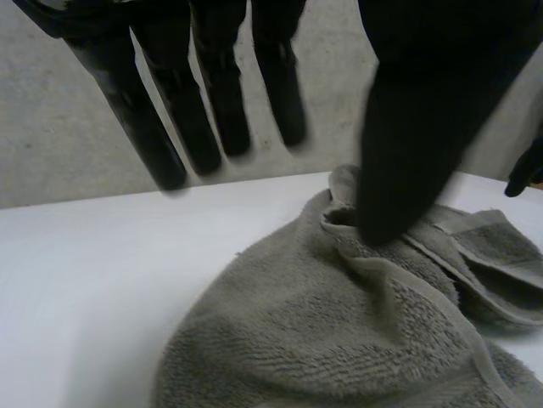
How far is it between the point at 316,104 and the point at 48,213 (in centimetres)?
55.1

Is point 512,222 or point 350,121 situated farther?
point 350,121

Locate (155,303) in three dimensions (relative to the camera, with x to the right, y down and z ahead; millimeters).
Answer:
(-98, 82, 279)

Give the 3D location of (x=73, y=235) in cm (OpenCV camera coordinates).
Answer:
(-26.0, 3.7, 43.2)

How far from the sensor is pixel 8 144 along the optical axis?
0.524 m

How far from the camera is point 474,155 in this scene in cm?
102.0

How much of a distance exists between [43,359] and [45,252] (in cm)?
19.9

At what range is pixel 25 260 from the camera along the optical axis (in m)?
0.361

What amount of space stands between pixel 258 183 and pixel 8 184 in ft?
1.412

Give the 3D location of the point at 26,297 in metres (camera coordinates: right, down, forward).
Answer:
(-0.218, 0.080, 0.293)

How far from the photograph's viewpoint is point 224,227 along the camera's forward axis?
450mm

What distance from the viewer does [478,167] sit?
104.6 centimetres

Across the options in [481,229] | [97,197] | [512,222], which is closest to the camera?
[481,229]

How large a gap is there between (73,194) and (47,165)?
2.43 inches

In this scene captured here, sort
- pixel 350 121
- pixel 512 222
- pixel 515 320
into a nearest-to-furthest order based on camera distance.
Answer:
pixel 515 320 → pixel 512 222 → pixel 350 121

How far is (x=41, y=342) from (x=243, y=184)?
0.478 metres

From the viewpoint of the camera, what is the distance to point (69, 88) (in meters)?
0.536

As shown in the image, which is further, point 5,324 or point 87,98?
point 87,98

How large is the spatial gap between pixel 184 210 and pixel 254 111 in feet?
0.896

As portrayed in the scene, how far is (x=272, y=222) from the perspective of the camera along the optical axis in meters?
0.466

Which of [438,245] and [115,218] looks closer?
[438,245]

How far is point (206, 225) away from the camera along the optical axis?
45.5cm

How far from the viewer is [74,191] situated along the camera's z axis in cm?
58.1
